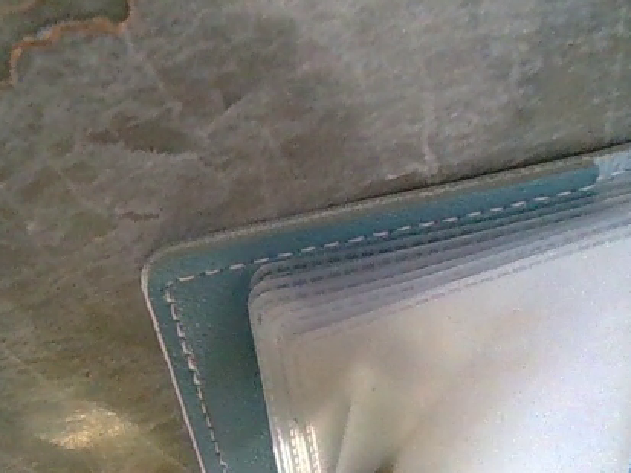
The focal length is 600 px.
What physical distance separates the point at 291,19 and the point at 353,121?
0.044ft

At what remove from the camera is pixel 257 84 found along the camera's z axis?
64mm

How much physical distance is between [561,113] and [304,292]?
0.038 metres

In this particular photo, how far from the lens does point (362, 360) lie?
82 mm

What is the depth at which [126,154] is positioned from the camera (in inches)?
2.54

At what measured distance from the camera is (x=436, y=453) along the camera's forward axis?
3.68 inches

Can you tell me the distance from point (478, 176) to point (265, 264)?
2.9 cm

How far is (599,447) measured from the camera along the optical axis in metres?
0.105

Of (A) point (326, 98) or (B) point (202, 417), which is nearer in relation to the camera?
(A) point (326, 98)

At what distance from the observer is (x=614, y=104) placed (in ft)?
0.256

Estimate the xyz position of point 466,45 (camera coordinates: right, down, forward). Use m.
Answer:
(0.016, -0.021, 0.069)

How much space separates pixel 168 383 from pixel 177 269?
0.065 feet

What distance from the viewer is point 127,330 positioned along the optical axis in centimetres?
7.6

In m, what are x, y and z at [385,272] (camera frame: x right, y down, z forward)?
(0.009, 0.005, 0.078)

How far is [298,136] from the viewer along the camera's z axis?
0.226 ft

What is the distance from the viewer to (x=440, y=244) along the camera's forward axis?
79 mm

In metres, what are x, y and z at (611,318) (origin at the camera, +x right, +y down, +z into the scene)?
(0.043, 0.012, 0.090)

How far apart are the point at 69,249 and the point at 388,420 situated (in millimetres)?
51

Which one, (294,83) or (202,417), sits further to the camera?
(202,417)
